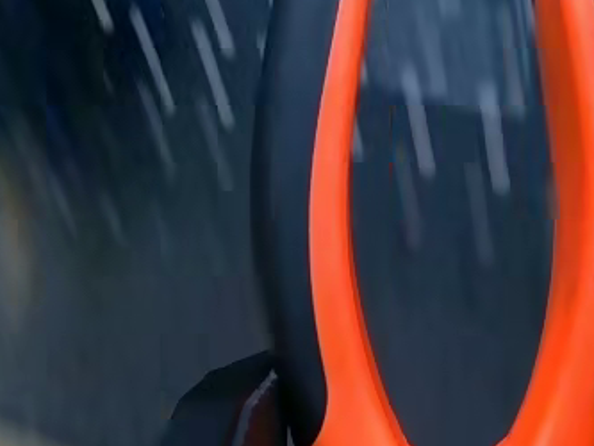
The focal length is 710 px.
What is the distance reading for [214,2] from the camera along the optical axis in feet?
0.655

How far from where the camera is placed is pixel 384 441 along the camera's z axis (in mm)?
80

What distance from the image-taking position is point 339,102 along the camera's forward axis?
0.285 ft

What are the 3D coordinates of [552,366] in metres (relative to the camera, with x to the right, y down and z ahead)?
(0.031, 0.017, 0.081)

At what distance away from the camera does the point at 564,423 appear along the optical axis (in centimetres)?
7.7

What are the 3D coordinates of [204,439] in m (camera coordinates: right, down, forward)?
(-0.010, 0.023, 0.074)

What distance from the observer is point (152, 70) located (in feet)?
0.717

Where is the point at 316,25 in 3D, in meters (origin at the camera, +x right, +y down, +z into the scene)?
(0.003, -0.023, 0.088)

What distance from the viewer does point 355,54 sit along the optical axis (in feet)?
0.289

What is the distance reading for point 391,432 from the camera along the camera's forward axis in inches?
3.20

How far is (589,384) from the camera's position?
0.253 ft

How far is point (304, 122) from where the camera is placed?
0.086 metres

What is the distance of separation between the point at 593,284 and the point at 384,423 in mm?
30
